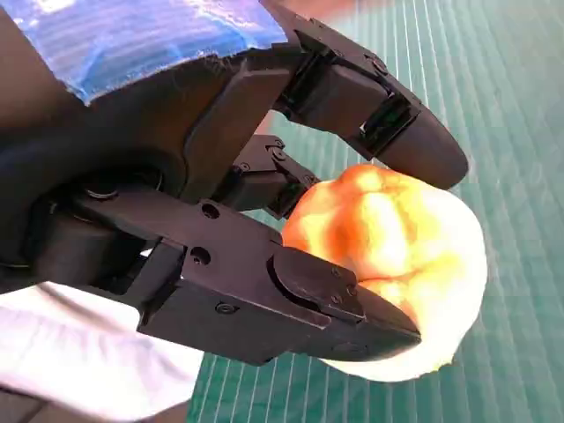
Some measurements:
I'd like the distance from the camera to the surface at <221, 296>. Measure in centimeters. 6.4cm.
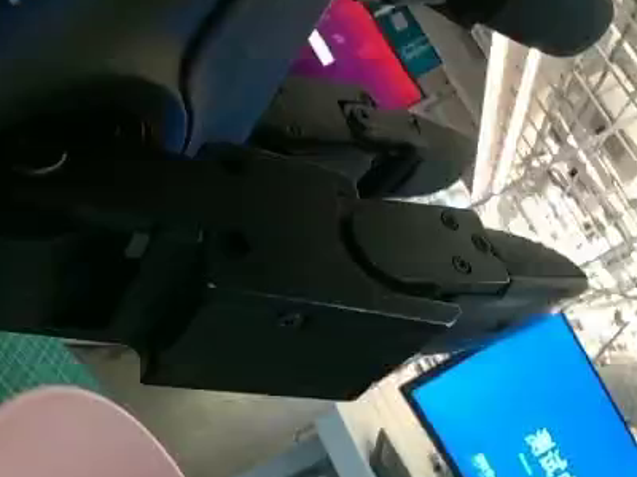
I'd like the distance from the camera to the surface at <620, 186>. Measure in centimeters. 483.0cm.
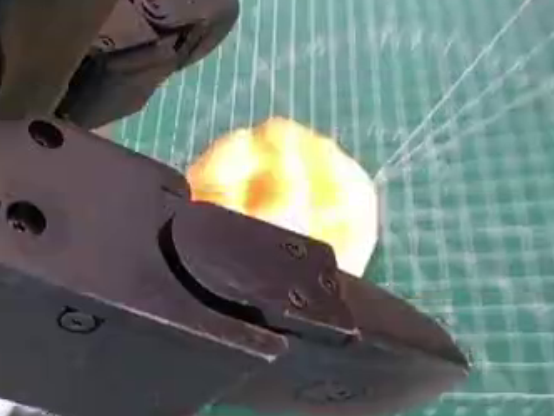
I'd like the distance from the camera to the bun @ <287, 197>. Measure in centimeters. 22.9cm.
